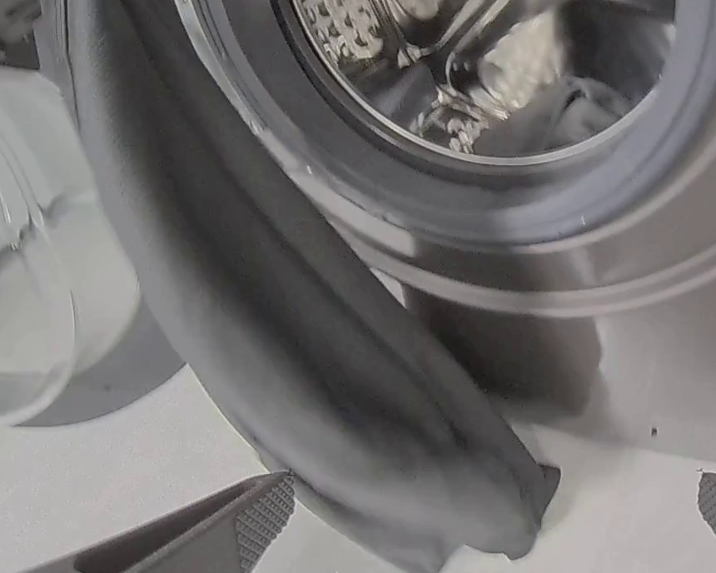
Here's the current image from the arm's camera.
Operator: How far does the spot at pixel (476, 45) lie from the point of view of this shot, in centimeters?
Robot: 47.7 cm
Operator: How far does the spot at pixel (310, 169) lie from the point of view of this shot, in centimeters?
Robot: 36.5 cm
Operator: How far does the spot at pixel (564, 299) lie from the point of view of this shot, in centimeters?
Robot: 28.3 cm
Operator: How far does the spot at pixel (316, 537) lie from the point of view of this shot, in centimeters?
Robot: 51.5 cm
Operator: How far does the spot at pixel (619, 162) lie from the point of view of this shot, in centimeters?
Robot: 18.4 cm
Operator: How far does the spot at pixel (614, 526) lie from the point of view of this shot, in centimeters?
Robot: 35.5 cm
